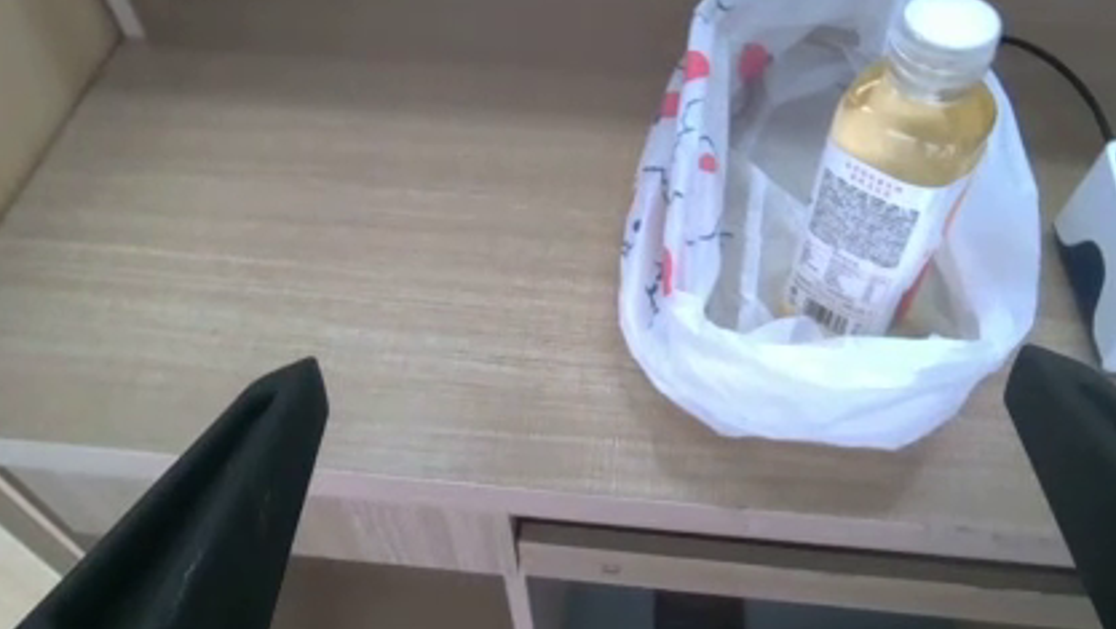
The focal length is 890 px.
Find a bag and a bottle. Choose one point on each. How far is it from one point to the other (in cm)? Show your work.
Bag: at (785, 381), depth ≈ 35.9 cm
Bottle: at (916, 111), depth ≈ 34.3 cm
Gap in the image plane ≈ 11.5 cm
Depth gap = 35.9 - 34.3 = 1.6 cm
Distance = sqrt(gap in the image plane^2 + depth gap^2) = sqrt(11.5^2 + 1.6^2) = 11.6 cm
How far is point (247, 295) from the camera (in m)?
0.471
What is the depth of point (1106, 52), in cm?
60.3
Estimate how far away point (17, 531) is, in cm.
55.4
